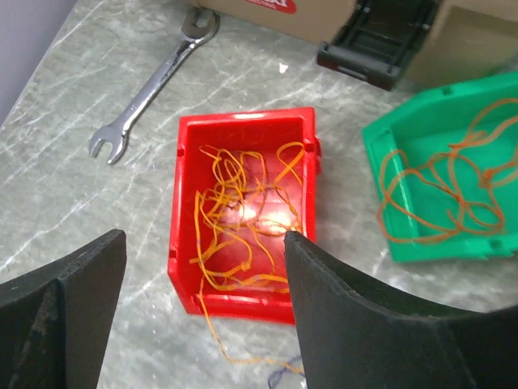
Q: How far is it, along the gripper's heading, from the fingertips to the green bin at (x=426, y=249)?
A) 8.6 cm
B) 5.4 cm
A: B) 5.4 cm
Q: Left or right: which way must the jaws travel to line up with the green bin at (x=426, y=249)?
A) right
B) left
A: A) right
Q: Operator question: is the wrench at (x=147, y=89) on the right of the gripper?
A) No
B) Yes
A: A) No
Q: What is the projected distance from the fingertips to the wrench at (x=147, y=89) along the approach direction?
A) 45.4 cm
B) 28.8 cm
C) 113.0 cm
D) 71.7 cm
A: B) 28.8 cm
